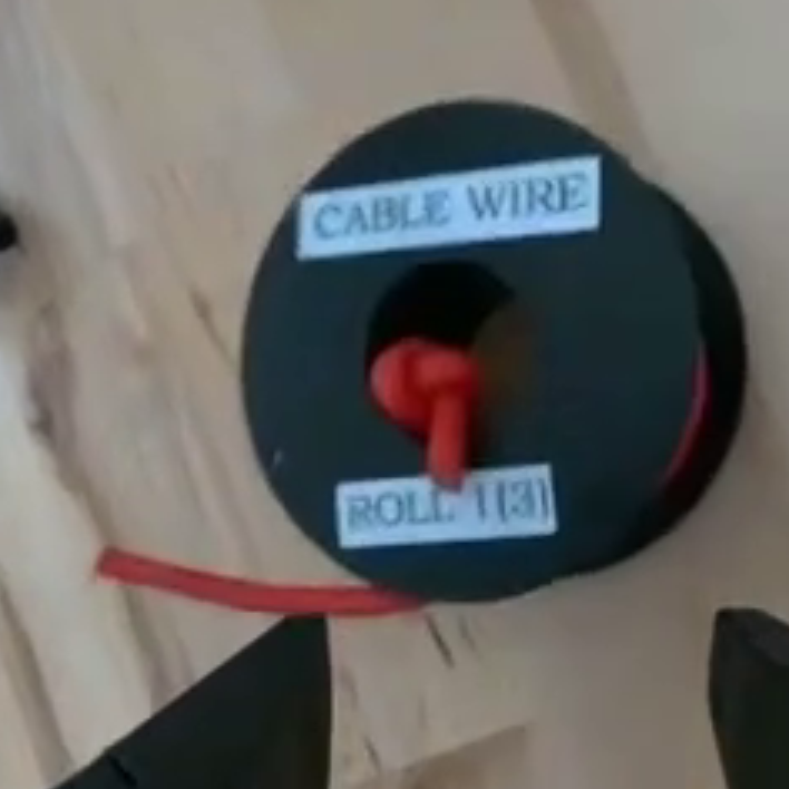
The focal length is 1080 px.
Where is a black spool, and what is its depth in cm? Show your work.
Location: (606, 275)
Endpoints: (329, 549), (638, 179)
Size in pixels = √((638 - 329)² + (549 - 179)²) = 482 px
True size ≈ 6.3 cm
Depth = focal length · true size / size in pixels = 1080 · 6.3 / 482 = 14.1 cm
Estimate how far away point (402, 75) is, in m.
0.183
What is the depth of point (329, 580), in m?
0.192
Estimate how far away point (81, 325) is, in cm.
21.9
